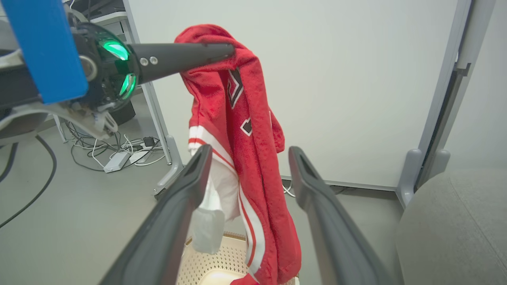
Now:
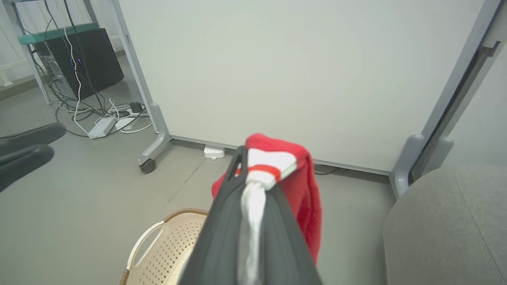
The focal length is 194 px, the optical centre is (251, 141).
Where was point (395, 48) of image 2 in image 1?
[382, 76]
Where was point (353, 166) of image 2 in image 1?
[360, 184]
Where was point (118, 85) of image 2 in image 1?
[130, 122]
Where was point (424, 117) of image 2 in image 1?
[418, 132]
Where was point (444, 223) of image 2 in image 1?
[445, 221]
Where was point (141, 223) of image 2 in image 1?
hidden
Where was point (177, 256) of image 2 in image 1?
[196, 281]
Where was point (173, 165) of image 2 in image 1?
hidden
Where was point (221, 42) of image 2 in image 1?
hidden
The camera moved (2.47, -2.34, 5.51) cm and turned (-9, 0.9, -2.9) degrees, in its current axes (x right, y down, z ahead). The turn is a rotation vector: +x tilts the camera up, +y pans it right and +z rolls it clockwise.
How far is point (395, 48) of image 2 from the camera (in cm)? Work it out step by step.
In image 1: (382, 76)
Lens distortion: too large to triangulate
Depth by eye ≈ 45.0 cm
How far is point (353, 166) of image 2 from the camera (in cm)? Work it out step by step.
In image 1: (360, 184)
Lens distortion: small
Corrected for the turn = (360, 184) rotated by (9, -0.9, 2.9) degrees = (352, 158)
Shift in y = 158 - 166 = -8 px, too small to triangulate
Depth by eye ≈ 68.9 cm
